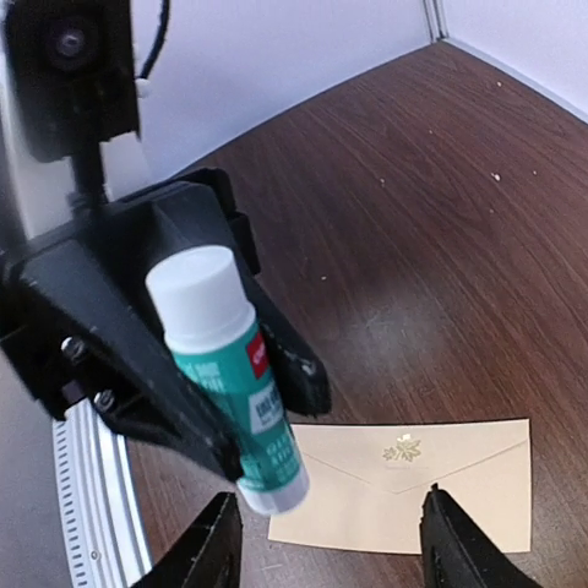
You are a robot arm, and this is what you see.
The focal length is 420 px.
If this camera image were flipped horizontally once, which side of the white cap at pixel (205,311) would the gold maple-leaf seal be on: right or left? -> left
If the white cap at pixel (205,311) gets towed away from the middle of the image, which side goes last, left or right? -> right
If this scene were split into depth-ordered layers for compositing, would the layer for the white cap at pixel (205,311) sit below the layer for the gold maple-leaf seal? -> no
In a depth visualization where nearer surfaces are drawn brighter, which would appear darker, the white cap at pixel (205,311) or the gold maple-leaf seal? -> the gold maple-leaf seal
Scanning the photo bottom row first and moving up, which gets encountered earlier, the white cap at pixel (205,311) or the gold maple-leaf seal? -> the gold maple-leaf seal
Using top-left origin pixel coordinates, which of the gold maple-leaf seal or the white cap at pixel (205,311) has the maximum vertical coordinate? -> the gold maple-leaf seal
